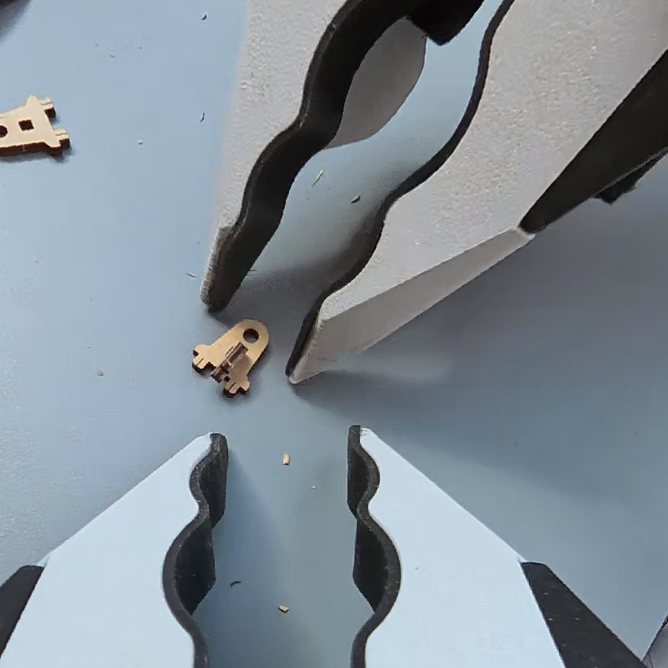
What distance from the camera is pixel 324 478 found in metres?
0.156

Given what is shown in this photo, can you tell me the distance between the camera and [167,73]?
20.2 centimetres

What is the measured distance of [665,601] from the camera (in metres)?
0.164

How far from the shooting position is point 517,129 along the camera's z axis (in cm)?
12.7

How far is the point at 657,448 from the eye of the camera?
0.186 m

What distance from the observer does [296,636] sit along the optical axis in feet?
0.442

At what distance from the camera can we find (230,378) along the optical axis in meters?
0.159
